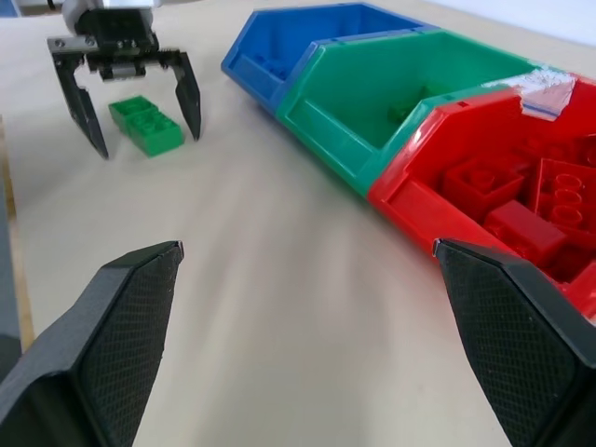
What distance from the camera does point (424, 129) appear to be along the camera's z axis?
0.686 ft

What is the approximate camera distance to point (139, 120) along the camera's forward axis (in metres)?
0.295

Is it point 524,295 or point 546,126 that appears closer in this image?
point 524,295

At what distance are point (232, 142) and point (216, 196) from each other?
0.232 ft

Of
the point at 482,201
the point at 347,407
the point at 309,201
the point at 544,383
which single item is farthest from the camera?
the point at 309,201

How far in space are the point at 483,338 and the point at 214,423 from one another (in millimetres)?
119

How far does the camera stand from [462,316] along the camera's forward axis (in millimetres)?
87

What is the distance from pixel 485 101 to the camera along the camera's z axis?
0.711ft

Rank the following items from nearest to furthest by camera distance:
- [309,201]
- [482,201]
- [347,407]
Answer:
[347,407] < [482,201] < [309,201]

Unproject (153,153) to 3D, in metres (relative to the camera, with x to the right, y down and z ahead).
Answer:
(-0.111, -0.054, 0.291)

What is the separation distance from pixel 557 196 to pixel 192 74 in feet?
0.911

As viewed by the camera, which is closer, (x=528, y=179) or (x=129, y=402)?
(x=129, y=402)

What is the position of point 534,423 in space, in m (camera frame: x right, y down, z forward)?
(0.042, 0.035, 0.063)

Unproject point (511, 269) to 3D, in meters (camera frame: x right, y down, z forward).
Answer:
(0.043, 0.010, 0.072)

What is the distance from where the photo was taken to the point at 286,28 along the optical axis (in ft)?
1.208

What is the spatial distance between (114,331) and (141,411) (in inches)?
0.83

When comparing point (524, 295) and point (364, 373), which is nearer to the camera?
point (524, 295)

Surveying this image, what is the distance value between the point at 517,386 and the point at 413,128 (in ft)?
0.569

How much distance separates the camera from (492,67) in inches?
11.66

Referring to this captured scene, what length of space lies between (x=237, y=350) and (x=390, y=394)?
0.073 metres

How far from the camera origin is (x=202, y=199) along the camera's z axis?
0.846ft

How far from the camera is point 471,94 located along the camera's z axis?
223mm

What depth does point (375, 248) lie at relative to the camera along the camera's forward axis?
22.9cm
